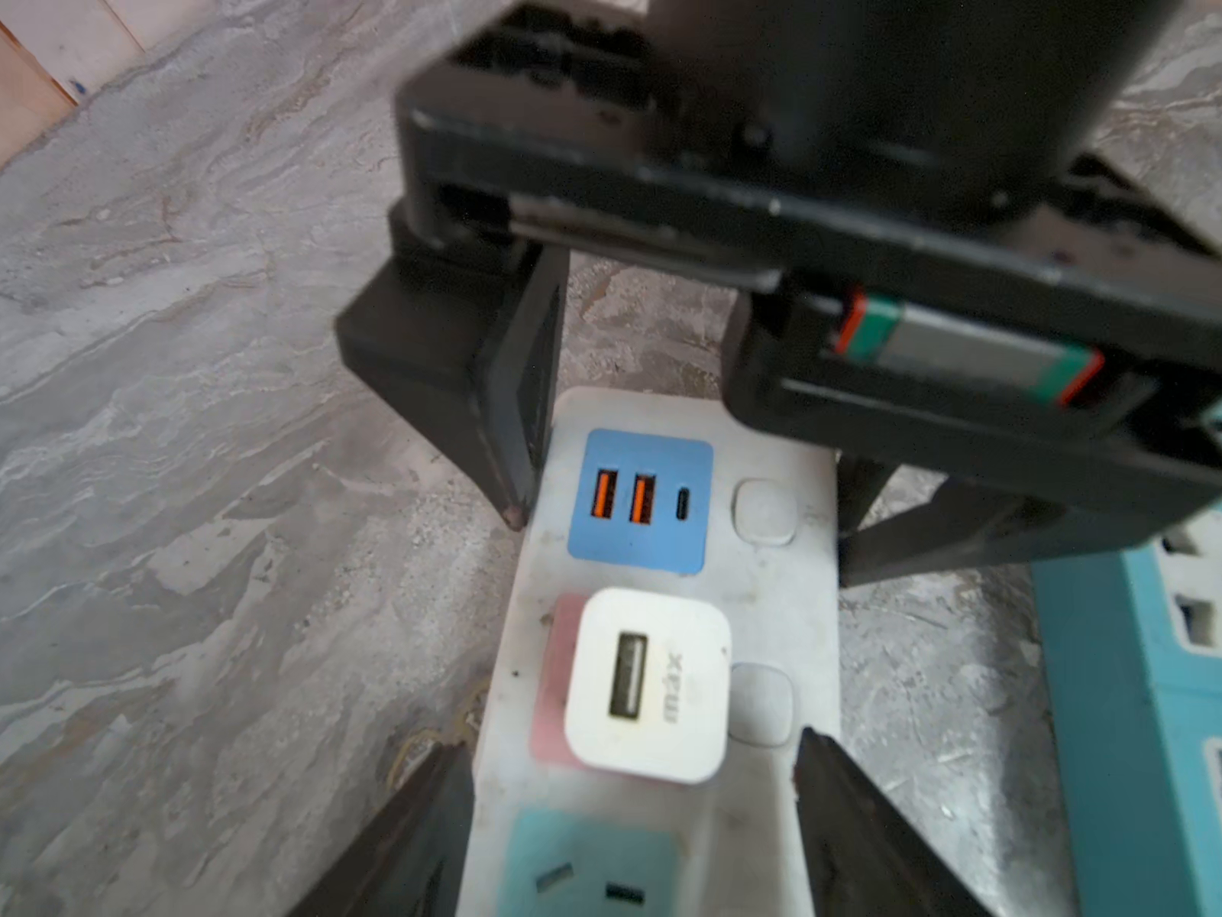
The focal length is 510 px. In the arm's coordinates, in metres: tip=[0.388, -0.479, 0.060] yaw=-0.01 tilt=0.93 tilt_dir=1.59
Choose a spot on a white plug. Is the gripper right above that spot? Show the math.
White plug: pixel (654, 651)
Where the gripper would land: (633, 759)
Offset right in the picture ≈ 0.004 m
Offset up in the picture ≈ 0.016 m
Picture right, in the arm's axes = (cos(yaw), sin(yaw)) = (cos(-0.01), sin(-0.01)) = (1.000, -0.010)
Picture up, in the arm's axes = (-sin(yaw), cos(yaw)) = (0.010, 1.000)
Move = offset right × picture right + offset up × picture up = 0.004 × (1.000, -0.010) + 0.016 × (0.010, 1.000) = (0.004, 0.016) m
Goal = tip + move = (0.388, -0.479) + (0.004, 0.016) = (0.392, -0.463) m
Length of the move = √(0.004² + 0.016²) = 0.016 m
Lined up (within 0.02 m)? 0.016 < 0.02, so yes
